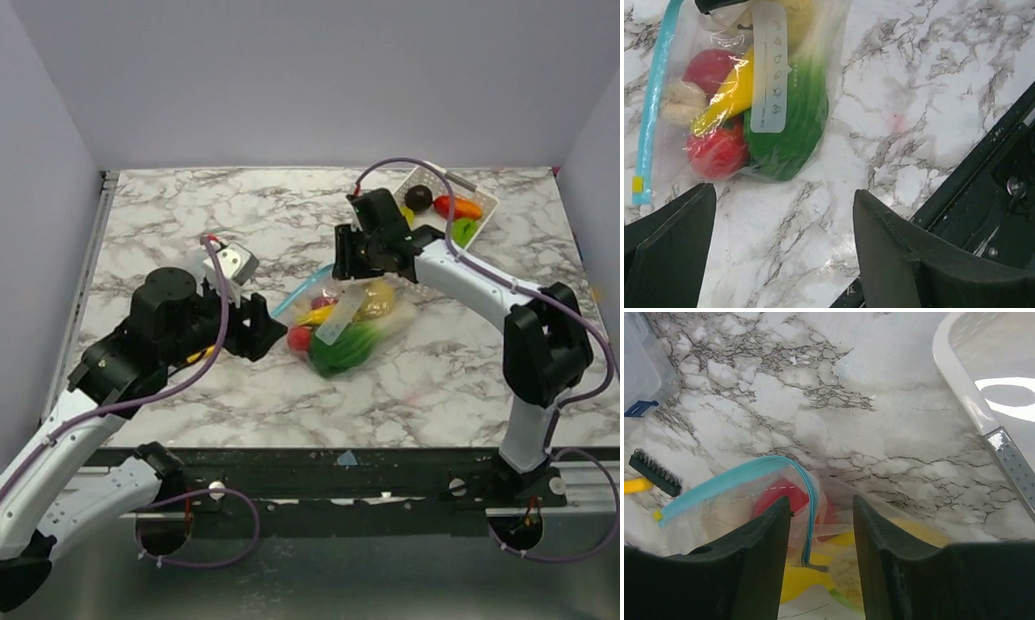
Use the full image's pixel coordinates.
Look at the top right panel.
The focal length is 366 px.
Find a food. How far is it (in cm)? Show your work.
Position in the image: (718, 148)
Edge pixels: (711, 130), (731, 175)
Apparent size = sqrt((731 - 711)**2 + (175 - 130)**2) = 49 px
True size ~ 5.0 cm
Distance = focal length * true size / apparent size = 366 * 5.0 / 49 = 37.3 cm
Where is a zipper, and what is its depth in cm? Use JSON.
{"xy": [653, 103], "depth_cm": 33.2}
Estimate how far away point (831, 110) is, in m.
0.465
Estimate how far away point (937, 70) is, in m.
0.523
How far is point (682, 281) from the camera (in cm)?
10.7
